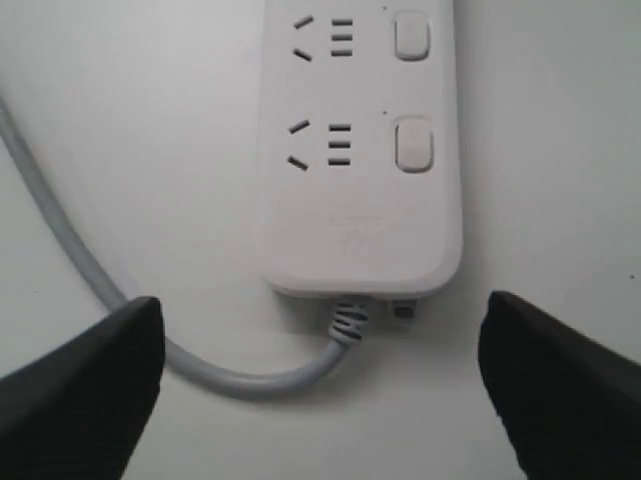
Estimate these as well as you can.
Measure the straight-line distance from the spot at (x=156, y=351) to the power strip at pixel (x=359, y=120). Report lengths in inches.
3.6 in
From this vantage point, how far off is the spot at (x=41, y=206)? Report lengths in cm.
19.7 cm
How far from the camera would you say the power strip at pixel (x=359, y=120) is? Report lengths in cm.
15.9 cm
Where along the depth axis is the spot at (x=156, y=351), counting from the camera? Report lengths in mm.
115 mm
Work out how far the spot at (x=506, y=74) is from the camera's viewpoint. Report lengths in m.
0.201 m
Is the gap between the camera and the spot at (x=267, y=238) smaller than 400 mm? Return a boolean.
true
